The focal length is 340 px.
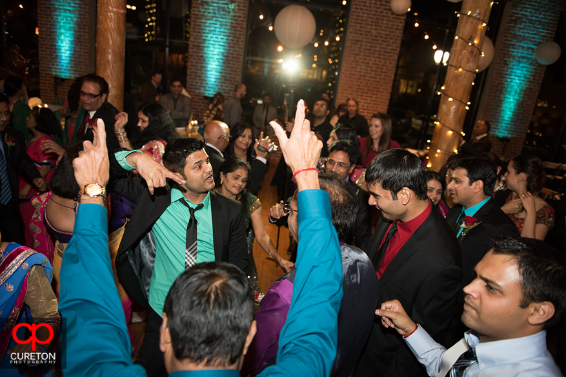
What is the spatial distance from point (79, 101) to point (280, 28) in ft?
12.8

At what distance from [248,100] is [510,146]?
265 inches

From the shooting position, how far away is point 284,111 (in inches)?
337

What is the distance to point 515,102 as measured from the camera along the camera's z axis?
8.36 metres

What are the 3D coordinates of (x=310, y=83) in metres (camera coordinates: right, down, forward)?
(0.69, -2.68, 8.63)

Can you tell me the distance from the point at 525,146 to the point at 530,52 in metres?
2.36

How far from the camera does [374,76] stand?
7.99 m

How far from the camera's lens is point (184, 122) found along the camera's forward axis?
6395 millimetres

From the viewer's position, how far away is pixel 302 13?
6.39m

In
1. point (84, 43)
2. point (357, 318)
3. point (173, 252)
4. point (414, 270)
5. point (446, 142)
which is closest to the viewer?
point (357, 318)

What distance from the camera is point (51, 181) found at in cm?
201

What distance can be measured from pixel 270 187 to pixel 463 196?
4537mm

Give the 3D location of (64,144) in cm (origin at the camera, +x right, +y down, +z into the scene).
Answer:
(-324, -65, 503)

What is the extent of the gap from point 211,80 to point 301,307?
7.81 metres

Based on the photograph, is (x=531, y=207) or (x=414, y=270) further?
(x=531, y=207)

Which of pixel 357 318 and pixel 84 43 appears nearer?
pixel 357 318

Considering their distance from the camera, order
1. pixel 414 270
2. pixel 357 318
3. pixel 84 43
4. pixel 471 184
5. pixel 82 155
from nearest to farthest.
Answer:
pixel 82 155 → pixel 357 318 → pixel 414 270 → pixel 471 184 → pixel 84 43

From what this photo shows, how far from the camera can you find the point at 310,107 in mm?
8609

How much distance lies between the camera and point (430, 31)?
27.3 feet

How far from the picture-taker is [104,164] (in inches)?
39.8

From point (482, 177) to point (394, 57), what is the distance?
6447mm

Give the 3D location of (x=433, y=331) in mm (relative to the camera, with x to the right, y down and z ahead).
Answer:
(674, 642, 1519)
